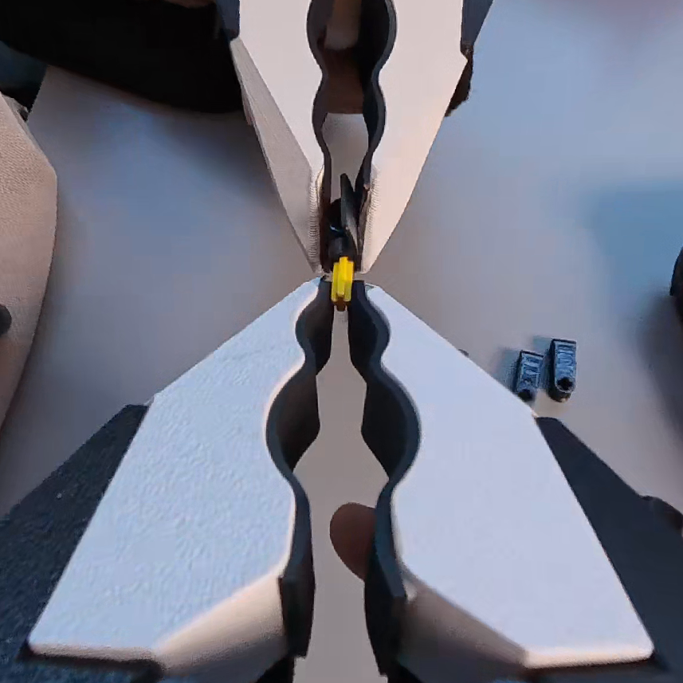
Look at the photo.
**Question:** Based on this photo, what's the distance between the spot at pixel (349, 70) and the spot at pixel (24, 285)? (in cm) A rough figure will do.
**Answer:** 14 centimetres

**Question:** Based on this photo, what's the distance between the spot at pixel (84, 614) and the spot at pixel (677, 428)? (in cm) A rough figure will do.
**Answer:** 21 centimetres

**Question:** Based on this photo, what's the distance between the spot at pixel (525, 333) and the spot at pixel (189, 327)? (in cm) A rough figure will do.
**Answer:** 13 centimetres

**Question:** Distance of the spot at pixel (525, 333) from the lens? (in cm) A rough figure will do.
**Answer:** 24 centimetres

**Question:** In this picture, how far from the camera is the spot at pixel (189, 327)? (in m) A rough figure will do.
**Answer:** 0.25 metres

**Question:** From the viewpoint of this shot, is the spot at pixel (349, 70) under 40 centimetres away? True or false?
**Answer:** True

